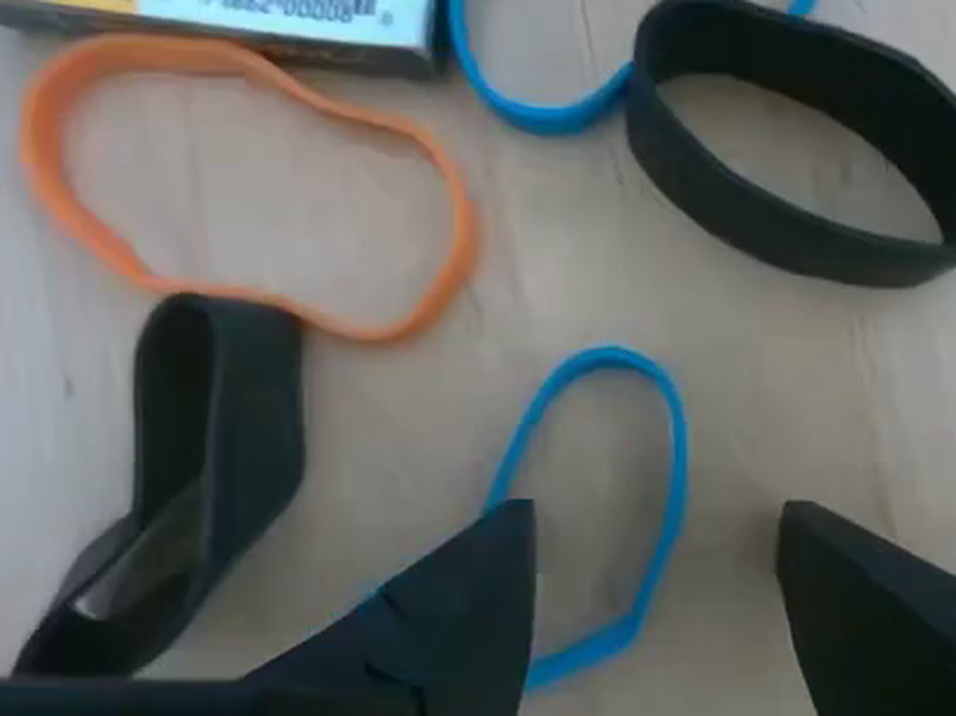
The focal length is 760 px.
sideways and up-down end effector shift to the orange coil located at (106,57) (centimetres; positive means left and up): (8, 7)
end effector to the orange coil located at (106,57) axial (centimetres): 3
